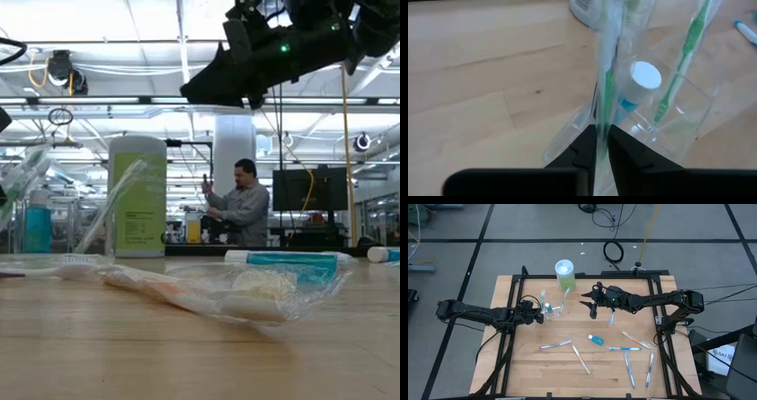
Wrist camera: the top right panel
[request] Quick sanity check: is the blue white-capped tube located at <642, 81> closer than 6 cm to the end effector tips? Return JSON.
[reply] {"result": true}
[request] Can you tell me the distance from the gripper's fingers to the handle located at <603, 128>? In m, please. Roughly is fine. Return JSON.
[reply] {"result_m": 0.01}
